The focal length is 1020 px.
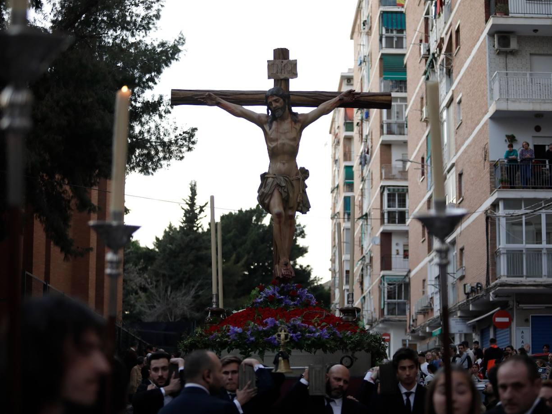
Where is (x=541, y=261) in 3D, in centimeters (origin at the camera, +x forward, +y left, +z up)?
(3249, -850, -174)

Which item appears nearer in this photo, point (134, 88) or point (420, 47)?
point (134, 88)

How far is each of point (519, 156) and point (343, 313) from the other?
2073 cm

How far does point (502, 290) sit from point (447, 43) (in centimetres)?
1248

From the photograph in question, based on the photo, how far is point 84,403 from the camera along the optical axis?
2.89m

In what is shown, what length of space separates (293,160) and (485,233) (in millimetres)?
22240

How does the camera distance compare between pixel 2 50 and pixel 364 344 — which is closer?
pixel 2 50

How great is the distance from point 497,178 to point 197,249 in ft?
120

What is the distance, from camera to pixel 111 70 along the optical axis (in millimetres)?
20729

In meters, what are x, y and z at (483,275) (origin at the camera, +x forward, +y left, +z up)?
(34.64, -7.08, -2.35)

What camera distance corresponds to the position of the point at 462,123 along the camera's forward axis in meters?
37.8

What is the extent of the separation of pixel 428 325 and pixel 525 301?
43.8ft

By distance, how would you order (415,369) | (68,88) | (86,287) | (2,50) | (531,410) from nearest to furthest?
(2,50) → (531,410) → (415,369) → (68,88) → (86,287)

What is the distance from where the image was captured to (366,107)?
1445 centimetres

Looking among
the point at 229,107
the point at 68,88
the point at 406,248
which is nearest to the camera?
the point at 229,107

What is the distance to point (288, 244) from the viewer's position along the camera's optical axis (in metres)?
12.9

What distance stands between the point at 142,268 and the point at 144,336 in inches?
1193

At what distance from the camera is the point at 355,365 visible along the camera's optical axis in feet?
36.4

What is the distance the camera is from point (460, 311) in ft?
124

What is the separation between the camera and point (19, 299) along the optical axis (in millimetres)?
3137

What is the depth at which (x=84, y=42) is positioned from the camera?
20.8m

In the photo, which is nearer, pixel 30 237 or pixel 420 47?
pixel 30 237

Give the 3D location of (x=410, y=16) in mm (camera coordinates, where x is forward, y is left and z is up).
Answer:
(50767, -6707, 9501)
